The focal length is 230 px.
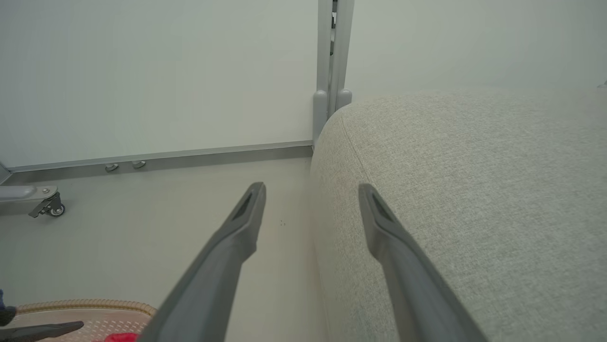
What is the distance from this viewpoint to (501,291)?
0.128m

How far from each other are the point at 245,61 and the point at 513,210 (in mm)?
542

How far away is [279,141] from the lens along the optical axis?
2.251ft

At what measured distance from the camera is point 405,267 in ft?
0.218

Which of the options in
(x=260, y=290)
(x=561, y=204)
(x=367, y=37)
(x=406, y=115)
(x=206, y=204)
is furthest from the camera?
(x=206, y=204)

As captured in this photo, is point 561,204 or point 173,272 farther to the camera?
point 173,272

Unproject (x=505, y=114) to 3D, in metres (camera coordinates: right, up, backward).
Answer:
(0.225, 0.062, -0.251)

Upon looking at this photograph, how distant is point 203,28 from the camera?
47.6 centimetres

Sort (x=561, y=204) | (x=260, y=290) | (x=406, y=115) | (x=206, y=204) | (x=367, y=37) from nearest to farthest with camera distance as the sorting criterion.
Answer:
(x=561, y=204) → (x=406, y=115) → (x=260, y=290) → (x=367, y=37) → (x=206, y=204)

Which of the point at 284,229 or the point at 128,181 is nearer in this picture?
the point at 284,229

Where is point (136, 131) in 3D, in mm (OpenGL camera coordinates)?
(-444, 101, -602)

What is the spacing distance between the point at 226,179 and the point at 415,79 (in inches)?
23.11

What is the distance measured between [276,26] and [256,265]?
0.510 m

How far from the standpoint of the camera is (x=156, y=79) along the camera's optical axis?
1.727ft

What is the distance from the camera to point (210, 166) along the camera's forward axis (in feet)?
2.350

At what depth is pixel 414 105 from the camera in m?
0.288

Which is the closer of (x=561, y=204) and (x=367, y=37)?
(x=561, y=204)

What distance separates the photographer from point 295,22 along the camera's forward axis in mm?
494

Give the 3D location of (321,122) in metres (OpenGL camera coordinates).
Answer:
(0.049, 0.131, -0.644)

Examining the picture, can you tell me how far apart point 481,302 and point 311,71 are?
0.547 meters

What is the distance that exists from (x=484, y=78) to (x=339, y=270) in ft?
2.313

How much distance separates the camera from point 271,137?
0.674 m

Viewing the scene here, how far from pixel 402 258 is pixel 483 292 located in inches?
4.22
